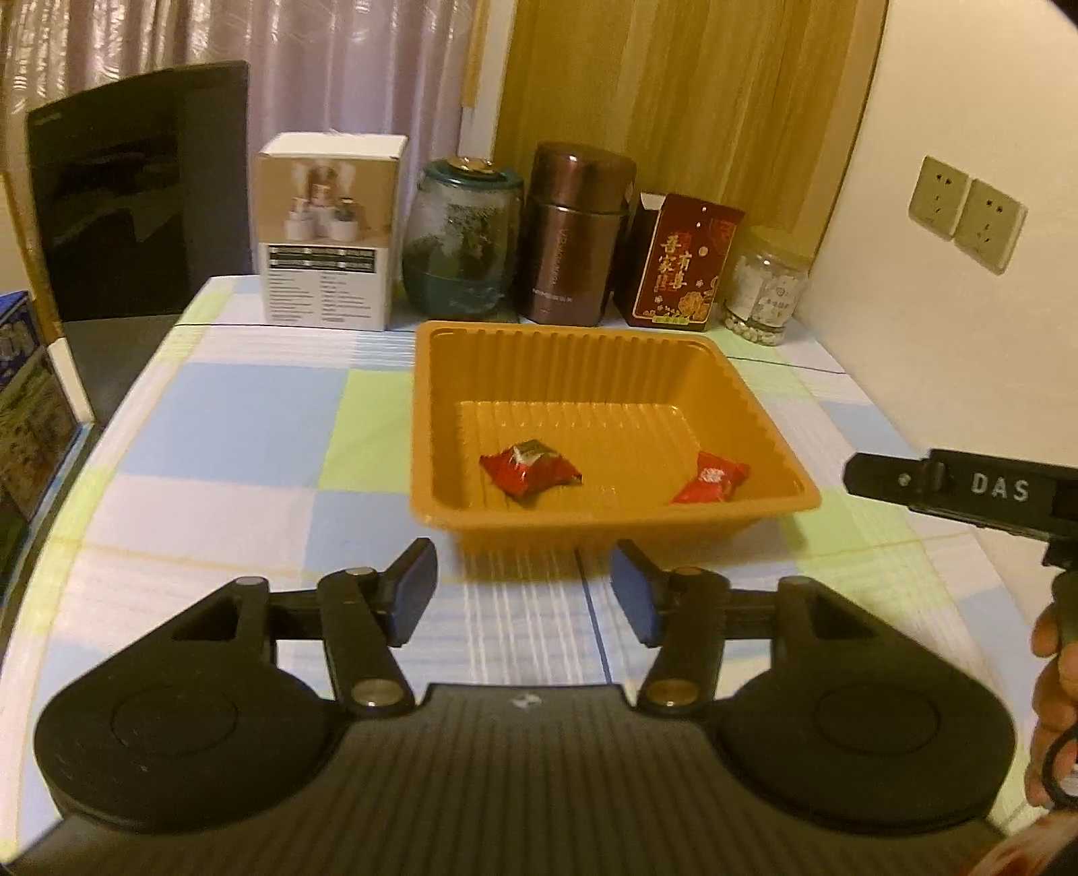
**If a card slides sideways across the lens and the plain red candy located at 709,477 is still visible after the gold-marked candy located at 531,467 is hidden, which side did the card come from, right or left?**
left

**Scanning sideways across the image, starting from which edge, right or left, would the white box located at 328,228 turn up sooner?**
left

